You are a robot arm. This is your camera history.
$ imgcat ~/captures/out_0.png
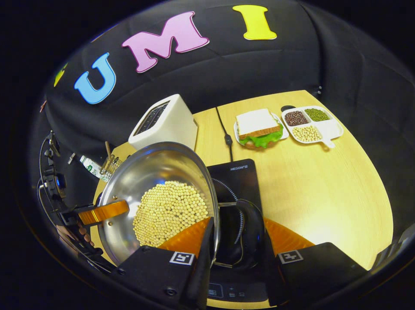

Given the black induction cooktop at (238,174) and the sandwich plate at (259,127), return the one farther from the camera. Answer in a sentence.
The sandwich plate sits farther back.

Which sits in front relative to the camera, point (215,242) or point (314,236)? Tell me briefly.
Point (215,242), by the look of it.

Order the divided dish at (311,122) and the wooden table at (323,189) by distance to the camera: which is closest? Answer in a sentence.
It looks like the wooden table is nearer.

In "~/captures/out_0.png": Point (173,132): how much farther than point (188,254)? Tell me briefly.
About 28.0 centimetres.

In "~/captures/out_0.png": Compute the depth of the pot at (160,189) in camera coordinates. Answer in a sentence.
It's about 25.3 centimetres away.

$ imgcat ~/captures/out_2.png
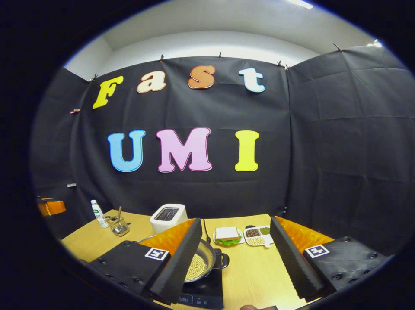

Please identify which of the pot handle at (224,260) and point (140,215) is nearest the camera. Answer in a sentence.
The pot handle at (224,260) is nearer.

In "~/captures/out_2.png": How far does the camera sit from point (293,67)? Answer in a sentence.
I'd say 90.0 centimetres.

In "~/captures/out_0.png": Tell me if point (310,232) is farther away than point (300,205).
no

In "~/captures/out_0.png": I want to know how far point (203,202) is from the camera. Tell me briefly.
Close to 19.5 centimetres.

